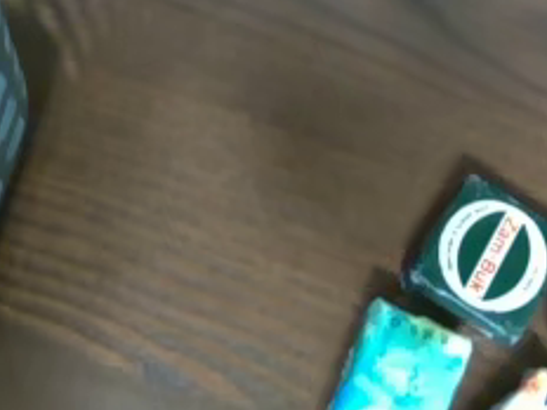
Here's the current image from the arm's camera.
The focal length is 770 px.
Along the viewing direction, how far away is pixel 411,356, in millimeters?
353 mm
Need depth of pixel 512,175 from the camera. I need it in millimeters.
411 mm
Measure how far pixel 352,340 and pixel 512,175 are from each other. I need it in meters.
0.127 m
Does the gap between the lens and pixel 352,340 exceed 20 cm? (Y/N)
Y
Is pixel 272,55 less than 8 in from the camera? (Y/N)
N
